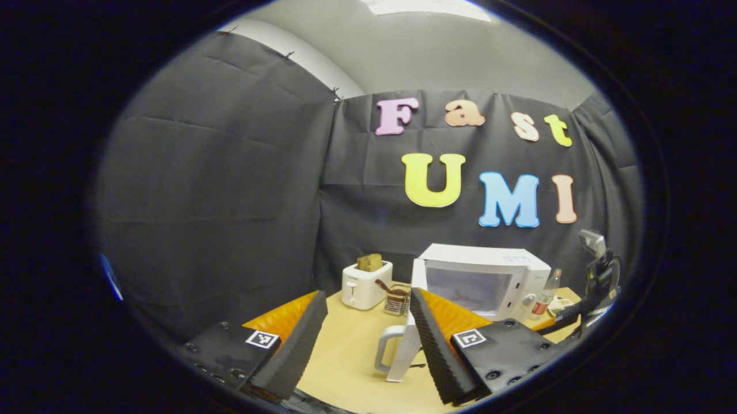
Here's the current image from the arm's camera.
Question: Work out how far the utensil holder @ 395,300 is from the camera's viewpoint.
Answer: 0.585m

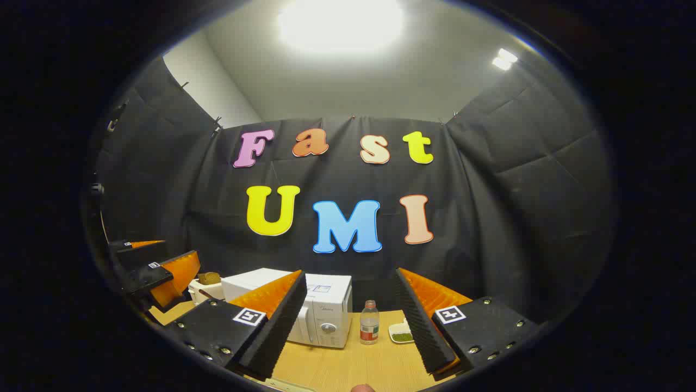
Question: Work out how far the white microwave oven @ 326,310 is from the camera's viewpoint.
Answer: 0.368m

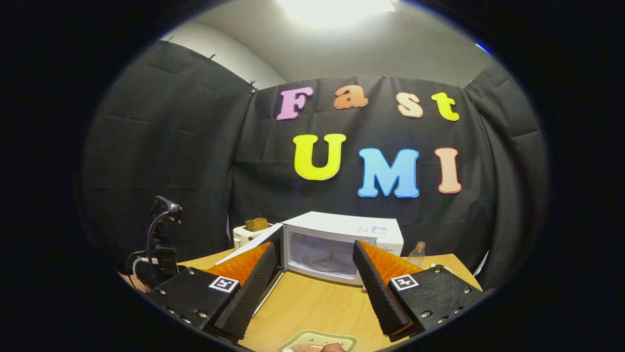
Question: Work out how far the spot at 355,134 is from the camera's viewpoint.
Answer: 0.931m

